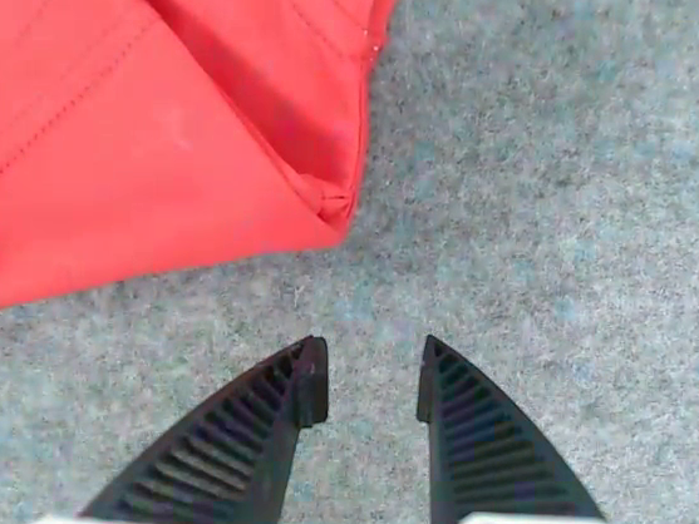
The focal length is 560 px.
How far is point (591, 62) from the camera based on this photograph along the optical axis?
0.170 m

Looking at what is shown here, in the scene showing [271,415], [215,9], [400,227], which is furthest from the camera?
[400,227]

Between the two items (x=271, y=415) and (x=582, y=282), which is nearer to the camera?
(x=271, y=415)

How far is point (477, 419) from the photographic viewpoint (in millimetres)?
102

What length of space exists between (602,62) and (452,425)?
0.128 metres

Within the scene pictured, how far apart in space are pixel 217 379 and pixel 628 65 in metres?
0.160

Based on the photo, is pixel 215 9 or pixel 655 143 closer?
pixel 215 9

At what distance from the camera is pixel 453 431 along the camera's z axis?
99 mm

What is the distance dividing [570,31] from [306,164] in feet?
0.291

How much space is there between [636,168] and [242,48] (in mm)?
125

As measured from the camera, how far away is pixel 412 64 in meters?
0.166

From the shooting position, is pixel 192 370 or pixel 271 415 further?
pixel 192 370

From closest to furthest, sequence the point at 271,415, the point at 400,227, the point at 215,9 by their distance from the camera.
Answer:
the point at 271,415, the point at 215,9, the point at 400,227

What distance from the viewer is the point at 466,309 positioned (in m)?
0.183

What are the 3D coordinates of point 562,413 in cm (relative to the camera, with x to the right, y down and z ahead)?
(7.4, 5.2, 19.4)

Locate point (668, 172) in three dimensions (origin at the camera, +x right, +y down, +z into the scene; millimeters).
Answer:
(102, -29, 179)

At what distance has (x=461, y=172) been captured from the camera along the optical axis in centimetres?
17.4

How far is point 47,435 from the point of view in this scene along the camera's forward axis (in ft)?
0.589

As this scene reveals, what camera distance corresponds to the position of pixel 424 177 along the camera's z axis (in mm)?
173

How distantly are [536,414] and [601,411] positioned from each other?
0.024 m

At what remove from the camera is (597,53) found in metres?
0.169

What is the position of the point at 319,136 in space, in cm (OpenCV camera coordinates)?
(-0.8, -3.5, 15.6)

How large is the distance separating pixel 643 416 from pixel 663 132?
0.098m
